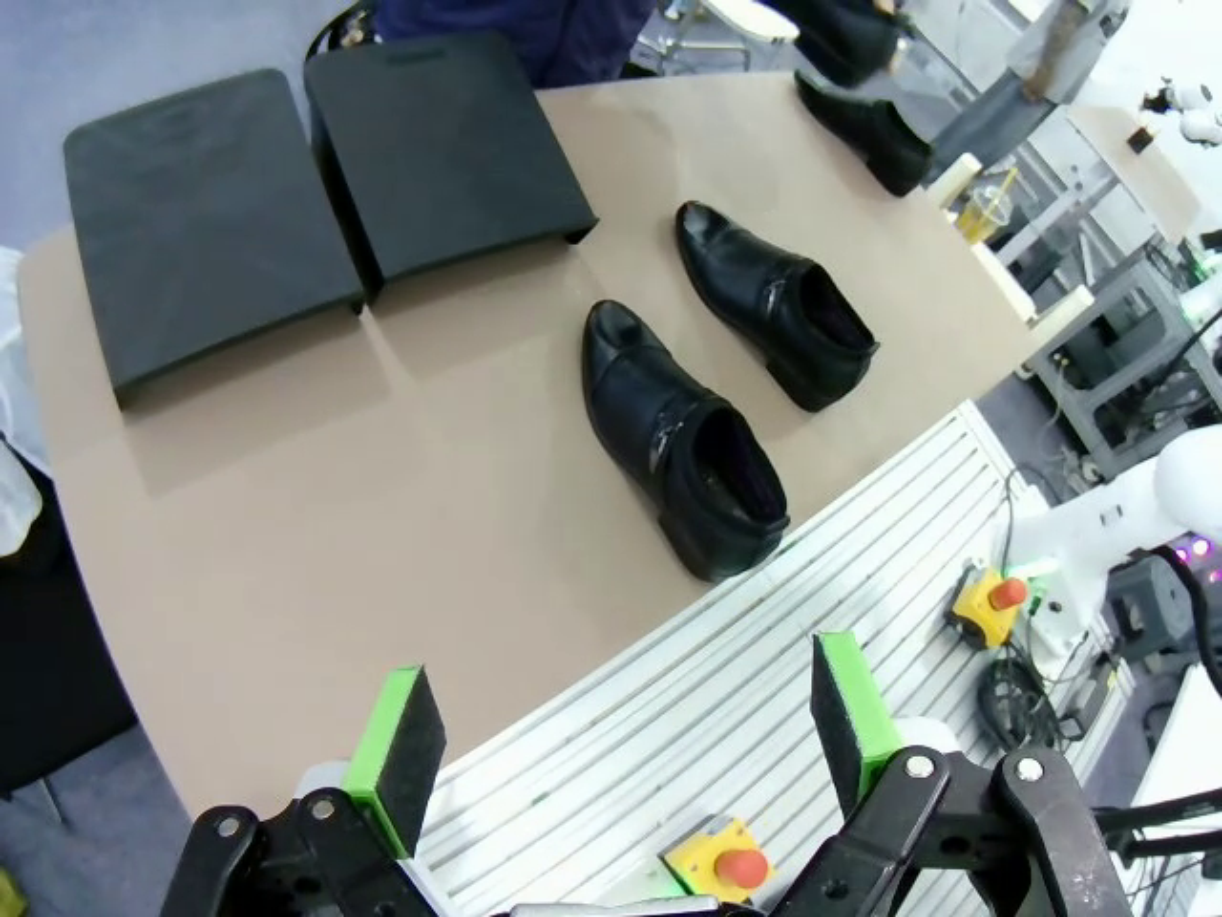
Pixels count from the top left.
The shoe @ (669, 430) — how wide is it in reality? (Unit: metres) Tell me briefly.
The width of the shoe @ (669, 430) is 0.100 metres.

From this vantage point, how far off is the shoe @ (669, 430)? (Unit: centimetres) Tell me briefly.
Relative to the camera, the shoe @ (669, 430) sits at a depth of 52.7 centimetres.

